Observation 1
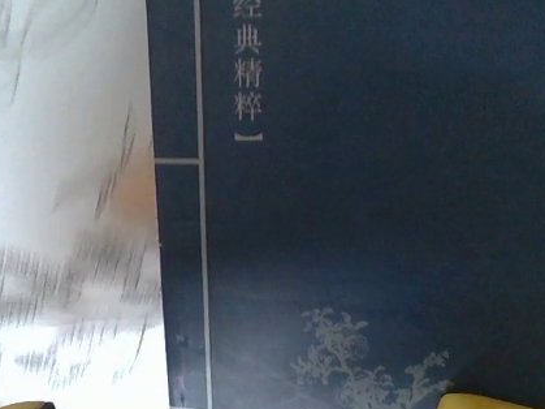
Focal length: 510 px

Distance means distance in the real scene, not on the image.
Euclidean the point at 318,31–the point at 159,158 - 3.5cm
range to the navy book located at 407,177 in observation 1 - 8.4cm
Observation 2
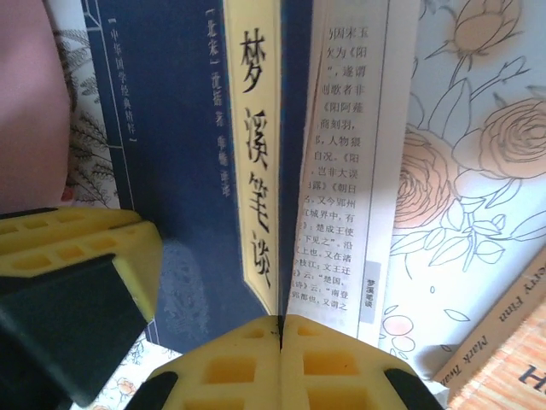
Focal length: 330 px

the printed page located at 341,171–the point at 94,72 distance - 11.8cm
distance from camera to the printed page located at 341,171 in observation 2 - 13.1cm
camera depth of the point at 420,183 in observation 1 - 8.4cm
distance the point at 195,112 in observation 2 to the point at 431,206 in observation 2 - 9.7cm
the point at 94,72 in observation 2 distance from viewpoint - 14.8cm
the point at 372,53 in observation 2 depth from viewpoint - 11.3cm
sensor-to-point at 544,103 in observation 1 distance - 7.9cm
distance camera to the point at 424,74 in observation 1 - 8.0cm
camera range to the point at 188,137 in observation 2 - 13.7cm
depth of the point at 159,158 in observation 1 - 9.2cm
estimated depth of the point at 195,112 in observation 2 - 13.1cm
